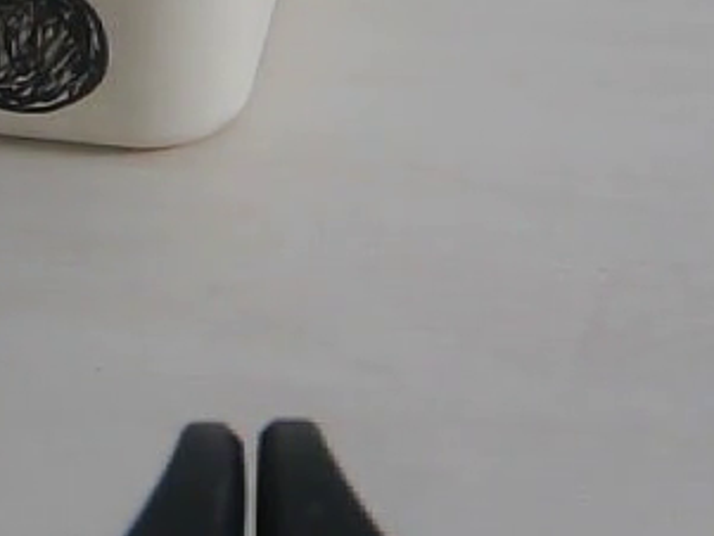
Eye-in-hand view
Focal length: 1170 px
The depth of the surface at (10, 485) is 34.0 cm.
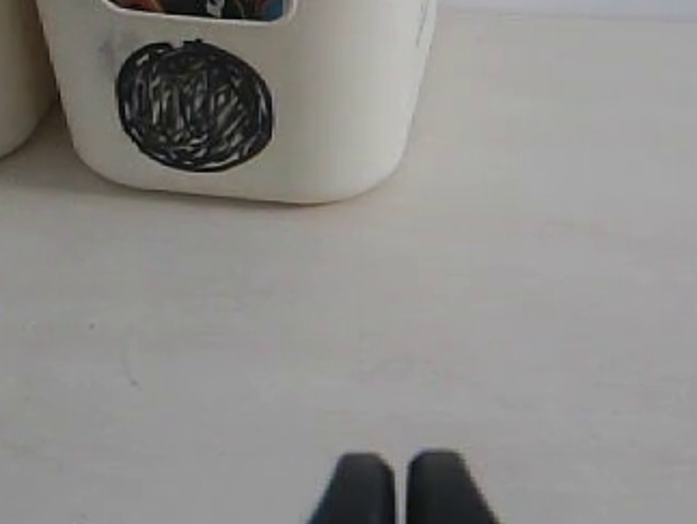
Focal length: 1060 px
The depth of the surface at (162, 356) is 40.5 cm.
